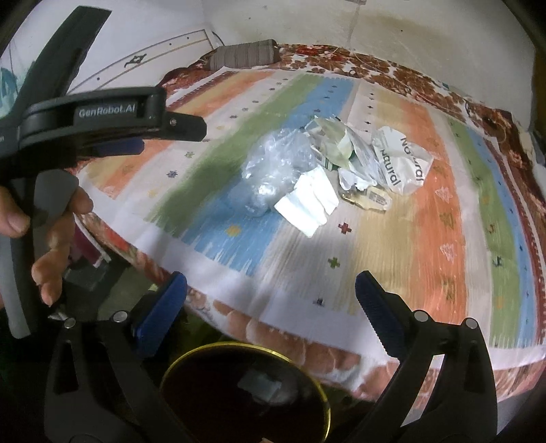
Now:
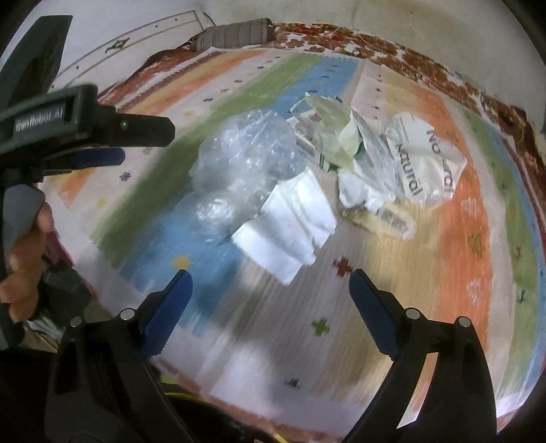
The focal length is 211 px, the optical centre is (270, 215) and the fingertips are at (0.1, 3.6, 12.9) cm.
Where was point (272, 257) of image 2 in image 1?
[300, 219]
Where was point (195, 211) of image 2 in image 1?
[250, 190]
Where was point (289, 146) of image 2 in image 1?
[308, 151]
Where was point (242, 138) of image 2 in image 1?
[278, 146]
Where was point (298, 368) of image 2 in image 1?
[322, 290]
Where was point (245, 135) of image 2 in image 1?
[280, 144]
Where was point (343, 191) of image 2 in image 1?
[342, 180]
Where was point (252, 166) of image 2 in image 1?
[285, 163]
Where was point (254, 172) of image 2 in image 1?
[286, 167]
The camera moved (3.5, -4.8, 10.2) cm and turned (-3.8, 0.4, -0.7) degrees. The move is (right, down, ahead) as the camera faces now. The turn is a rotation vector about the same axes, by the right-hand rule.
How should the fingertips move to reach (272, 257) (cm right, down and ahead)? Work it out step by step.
Same point in image 1: (300, 219)
Lens distortion: small
With the camera's turn undone = (300, 219) rotated by (3.8, -0.4, 0.7) degrees = (299, 205)
Disparity in y = 205 - 257 = -52 px
Pixels from centre = 205 - 215 = -10 px
Depth = (focal length * move down - pixels from centre * move ahead) / disparity = (211 * (-4.8) - (-10) * 10.2) / (-52) = (-1012.8 - (-102)) / (-52) = -910.8 / (-52) = 17.5 cm
Right of the camera = (x - centre x) * depth / focal length = (272 - 270) * 17.5 / 211 = 0.2 cm
Down from the camera = (y - centre y) * depth / focal length = (257 - 215) * 17.5 / 211 = 3.5 cm
Offset = (right, down, depth) - fingertips = (0.2, 3.5, 17.5) - (0.1, 3.6, 12.9) = (0.1, -0.1, 4.6) cm
Would the fingertips close on that exact spot? no
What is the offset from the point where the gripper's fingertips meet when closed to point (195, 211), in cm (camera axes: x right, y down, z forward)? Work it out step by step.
Same point in image 1: (250, 190)
Lens distortion: small
With the camera's turn undone = (250, 190) rotated by (3.8, -0.4, 0.7) degrees = (249, 175)
Disparity in x = 249 - 195 = 54 px
Pixels from centre = 249 - 270 = -21 px
Depth = (focal length * move right - pixels from centre * move ahead) / disparity = (211 * 3.5 - (-21) * 10.2) / 54 = (738.5 - (-214.2)) / 54 = 952.7 / 54 = 17.6 cm
Right of the camera ~ -6.6 cm
Down from the camera ~ -0.4 cm
Offset = (right, down, depth) - fingertips = (-6.6, -0.4, 17.6) - (0.1, 3.6, 12.9) = (-6.7, -4.0, 4.7) cm
Would the fingertips close on that exact spot? no
